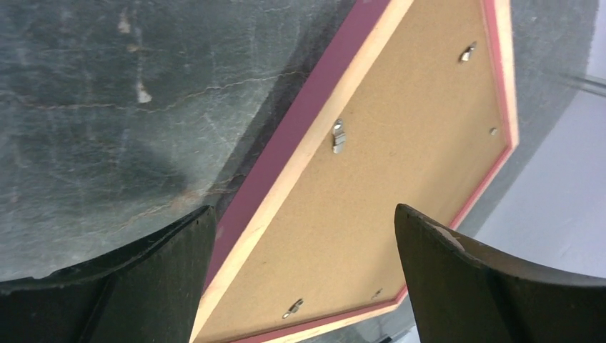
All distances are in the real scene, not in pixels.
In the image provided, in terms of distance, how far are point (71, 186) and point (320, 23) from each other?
0.129 metres

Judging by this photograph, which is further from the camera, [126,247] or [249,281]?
[249,281]

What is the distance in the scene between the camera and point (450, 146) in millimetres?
324

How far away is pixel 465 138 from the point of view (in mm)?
341

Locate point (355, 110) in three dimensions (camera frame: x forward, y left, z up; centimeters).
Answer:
(18.6, -2.9, 3.7)

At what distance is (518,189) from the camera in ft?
2.572

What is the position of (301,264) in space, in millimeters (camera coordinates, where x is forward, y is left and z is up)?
(242, 5, -72)

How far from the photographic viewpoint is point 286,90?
0.160 metres

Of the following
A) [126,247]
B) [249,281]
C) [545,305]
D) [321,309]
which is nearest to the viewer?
[545,305]

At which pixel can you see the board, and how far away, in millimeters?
(414, 164), 286 millimeters

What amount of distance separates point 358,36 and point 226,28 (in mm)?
64

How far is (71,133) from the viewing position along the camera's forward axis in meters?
0.108

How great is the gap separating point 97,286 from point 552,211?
3.044 feet

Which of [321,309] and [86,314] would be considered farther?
[321,309]

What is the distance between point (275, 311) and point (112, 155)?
189mm

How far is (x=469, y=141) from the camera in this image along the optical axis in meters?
0.357

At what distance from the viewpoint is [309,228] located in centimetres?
22.2

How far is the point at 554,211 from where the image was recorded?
73.6cm
